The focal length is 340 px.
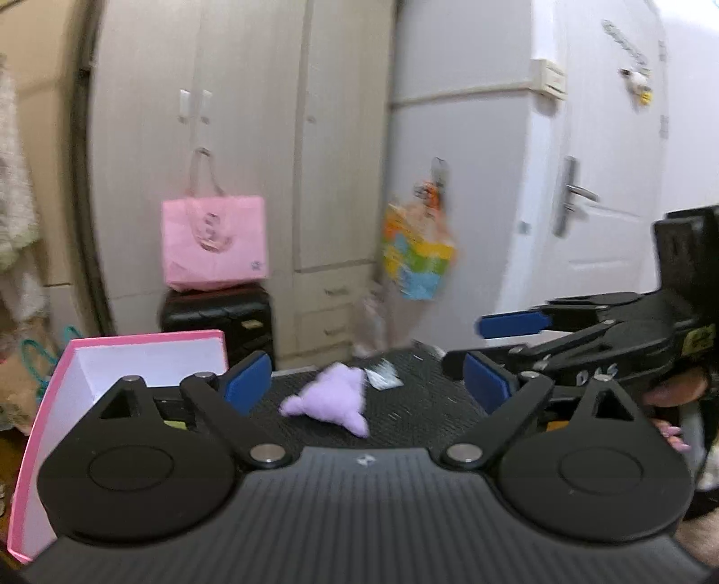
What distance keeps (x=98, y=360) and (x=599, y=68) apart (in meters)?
1.308

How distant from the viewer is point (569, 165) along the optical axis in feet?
2.420

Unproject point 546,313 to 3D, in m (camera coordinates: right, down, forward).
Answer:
(0.131, 0.025, 0.214)

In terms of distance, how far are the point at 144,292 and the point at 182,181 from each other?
0.390 metres

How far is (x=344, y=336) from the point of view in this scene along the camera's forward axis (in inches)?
58.06

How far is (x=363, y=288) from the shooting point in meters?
1.428

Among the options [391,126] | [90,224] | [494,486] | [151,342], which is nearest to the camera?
[494,486]

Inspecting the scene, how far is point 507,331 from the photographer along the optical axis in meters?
0.224

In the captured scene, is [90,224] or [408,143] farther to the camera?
[408,143]

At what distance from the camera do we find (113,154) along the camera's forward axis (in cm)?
75.0

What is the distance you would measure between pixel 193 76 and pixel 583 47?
1.149 meters

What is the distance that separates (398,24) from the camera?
1.063 metres

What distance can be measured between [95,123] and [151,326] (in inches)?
27.97

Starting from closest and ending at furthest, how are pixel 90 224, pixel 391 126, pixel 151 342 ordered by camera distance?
1. pixel 151 342
2. pixel 90 224
3. pixel 391 126

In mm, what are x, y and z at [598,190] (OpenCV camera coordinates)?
(730, -271, 829)

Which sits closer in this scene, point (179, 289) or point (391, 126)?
point (179, 289)

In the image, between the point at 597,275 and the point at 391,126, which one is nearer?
the point at 597,275

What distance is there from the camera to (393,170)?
4.070 ft

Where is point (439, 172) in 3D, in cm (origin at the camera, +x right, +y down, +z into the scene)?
(23.7, -33.0, 99.6)

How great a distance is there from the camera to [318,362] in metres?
1.451

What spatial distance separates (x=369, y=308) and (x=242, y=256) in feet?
1.883

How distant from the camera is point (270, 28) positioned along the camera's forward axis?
33.00 inches

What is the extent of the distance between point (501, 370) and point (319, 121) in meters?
1.123
